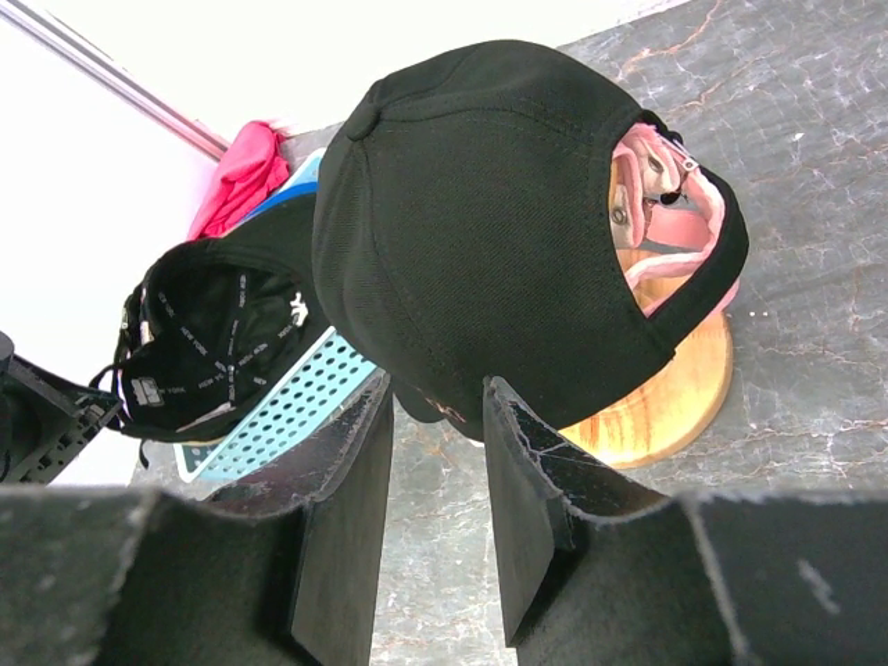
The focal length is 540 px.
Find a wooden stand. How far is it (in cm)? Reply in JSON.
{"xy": [661, 416], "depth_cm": 33.3}
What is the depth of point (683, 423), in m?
0.326
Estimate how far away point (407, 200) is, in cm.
19.3
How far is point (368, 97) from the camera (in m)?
0.225
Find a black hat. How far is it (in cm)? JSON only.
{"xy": [464, 253], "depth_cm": 18.6}
